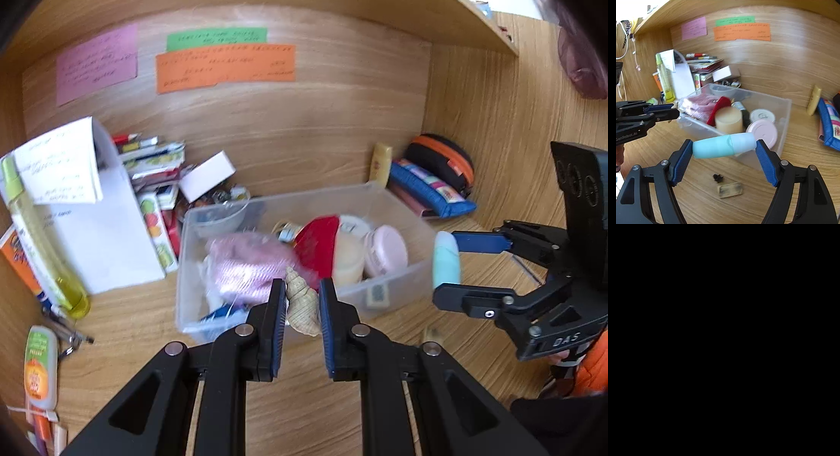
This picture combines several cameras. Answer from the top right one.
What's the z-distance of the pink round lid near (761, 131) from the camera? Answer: 18.7cm.
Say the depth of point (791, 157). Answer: 18.6cm.
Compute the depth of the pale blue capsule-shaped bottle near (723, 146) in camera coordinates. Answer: 10.7cm.
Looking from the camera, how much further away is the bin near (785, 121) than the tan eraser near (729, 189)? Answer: 2.9cm.
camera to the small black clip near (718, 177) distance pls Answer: 16.1cm.
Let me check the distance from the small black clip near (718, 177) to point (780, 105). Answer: 21.4cm.
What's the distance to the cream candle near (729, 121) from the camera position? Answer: 19.6cm.
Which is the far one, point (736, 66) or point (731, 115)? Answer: Point (736, 66).
